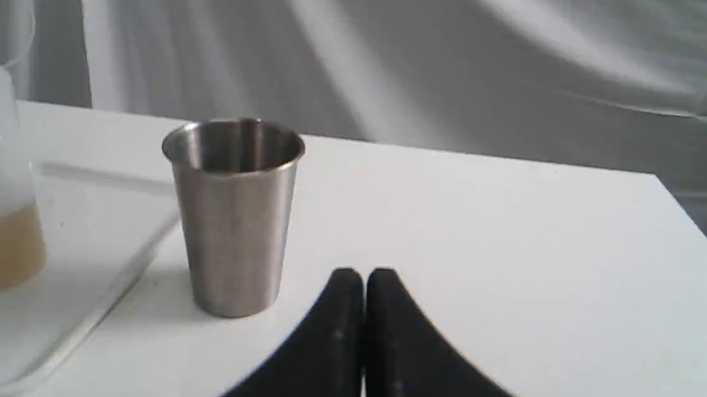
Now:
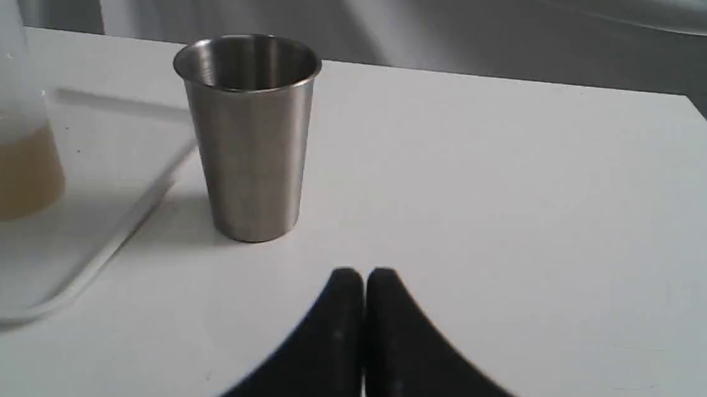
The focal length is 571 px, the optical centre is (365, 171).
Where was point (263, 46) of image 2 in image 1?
[249, 131]
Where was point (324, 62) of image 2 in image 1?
[308, 141]
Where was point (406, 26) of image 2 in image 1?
[388, 100]
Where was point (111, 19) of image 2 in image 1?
[99, 90]
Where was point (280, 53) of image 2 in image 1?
[266, 138]
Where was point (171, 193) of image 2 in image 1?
[152, 267]
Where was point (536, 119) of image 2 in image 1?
[512, 197]
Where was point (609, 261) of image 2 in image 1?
[583, 340]
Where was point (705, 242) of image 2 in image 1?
[675, 322]
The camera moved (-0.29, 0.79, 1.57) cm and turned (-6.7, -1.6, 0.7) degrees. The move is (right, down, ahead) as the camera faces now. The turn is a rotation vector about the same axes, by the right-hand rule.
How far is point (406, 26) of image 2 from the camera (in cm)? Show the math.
Match in image 1: (388, 100)
Lens distortion: small
With the camera's turn undone = (388, 100) rotated by (6.7, 1.6, -0.7) degrees = (403, 30)
Disparity in y = 30 - 26 = 4 px, too small to triangulate
Depth by eye ~ 134.3 cm
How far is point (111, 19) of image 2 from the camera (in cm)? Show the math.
Match in image 1: (99, 90)
Lens distortion: small
With the camera's turn undone = (99, 90) rotated by (6.7, 1.6, -0.7) degrees = (111, 25)
Disparity in y = 25 - 19 = 6 px, too small to triangulate
Depth by eye ~ 139.2 cm
